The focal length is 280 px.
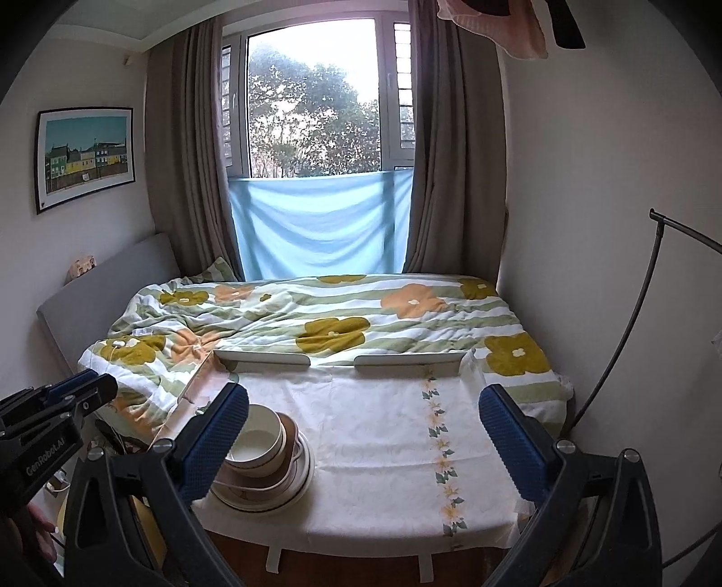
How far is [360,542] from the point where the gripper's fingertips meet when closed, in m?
0.33

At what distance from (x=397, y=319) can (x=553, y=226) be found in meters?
0.80

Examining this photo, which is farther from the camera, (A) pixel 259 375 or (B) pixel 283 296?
(B) pixel 283 296

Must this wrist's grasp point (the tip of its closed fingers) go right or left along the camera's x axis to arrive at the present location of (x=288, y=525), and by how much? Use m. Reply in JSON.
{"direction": "left", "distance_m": 0.108}

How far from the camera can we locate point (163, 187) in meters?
1.30

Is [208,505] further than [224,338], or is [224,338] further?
[224,338]

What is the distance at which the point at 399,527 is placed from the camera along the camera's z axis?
0.30 meters

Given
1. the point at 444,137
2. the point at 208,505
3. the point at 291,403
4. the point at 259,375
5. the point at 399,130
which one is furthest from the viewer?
the point at 399,130

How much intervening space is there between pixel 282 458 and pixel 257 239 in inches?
63.48

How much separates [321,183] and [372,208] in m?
0.35

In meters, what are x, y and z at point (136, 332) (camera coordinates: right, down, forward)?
(-0.999, 0.104, 0.919)

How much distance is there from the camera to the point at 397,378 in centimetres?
59.1

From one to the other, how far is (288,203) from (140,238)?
0.99 meters

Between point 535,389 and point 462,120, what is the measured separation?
133.5 centimetres

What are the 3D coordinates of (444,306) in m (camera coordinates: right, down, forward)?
(0.373, -0.008, 1.227)

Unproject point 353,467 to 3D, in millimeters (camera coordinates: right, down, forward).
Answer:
(-14, 260, 402)

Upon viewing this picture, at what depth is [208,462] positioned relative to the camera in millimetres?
75

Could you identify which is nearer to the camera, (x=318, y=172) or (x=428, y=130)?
(x=428, y=130)

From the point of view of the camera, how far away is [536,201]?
1.03 meters

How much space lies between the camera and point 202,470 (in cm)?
7.0

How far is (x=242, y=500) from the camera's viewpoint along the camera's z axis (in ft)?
0.96

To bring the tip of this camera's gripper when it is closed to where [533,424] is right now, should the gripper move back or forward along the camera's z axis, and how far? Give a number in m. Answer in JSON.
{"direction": "back", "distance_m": 0.049}

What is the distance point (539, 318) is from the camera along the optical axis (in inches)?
42.65

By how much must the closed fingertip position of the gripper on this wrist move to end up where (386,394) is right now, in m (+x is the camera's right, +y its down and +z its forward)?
(0.048, 0.140, 0.421)

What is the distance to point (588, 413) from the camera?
0.65m

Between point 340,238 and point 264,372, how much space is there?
1247 mm

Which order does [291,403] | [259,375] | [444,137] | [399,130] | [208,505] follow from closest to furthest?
[208,505] < [291,403] < [259,375] < [444,137] < [399,130]
